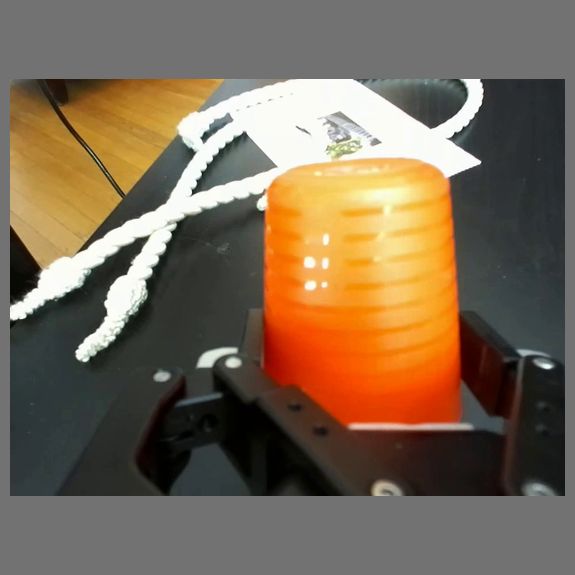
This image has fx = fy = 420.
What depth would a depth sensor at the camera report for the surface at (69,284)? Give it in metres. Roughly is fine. 0.25 m.
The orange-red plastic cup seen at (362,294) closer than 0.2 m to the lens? Yes.
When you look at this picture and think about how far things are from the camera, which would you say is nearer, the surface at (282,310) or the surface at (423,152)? The surface at (282,310).
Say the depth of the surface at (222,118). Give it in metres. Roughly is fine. 0.38 m.
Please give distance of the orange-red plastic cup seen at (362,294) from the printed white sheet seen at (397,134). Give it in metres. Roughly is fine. 0.27 m.
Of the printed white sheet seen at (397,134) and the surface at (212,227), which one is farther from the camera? The printed white sheet seen at (397,134).
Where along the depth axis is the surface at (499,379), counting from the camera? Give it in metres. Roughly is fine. 0.13 m.
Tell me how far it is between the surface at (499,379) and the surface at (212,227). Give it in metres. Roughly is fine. 0.21 m.
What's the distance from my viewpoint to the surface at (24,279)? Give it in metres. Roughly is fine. 0.39 m.
